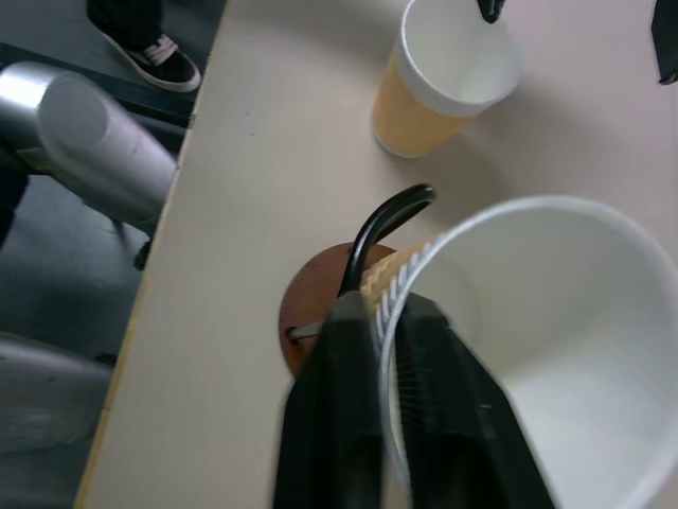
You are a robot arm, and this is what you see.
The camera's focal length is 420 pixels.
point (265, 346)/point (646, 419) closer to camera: Point (646, 419)
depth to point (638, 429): 89 millimeters
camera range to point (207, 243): 257 millimeters
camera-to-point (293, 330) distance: 252 millimeters
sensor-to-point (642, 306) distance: 87 millimeters
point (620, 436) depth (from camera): 91 millimeters
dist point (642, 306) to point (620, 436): 29 millimeters
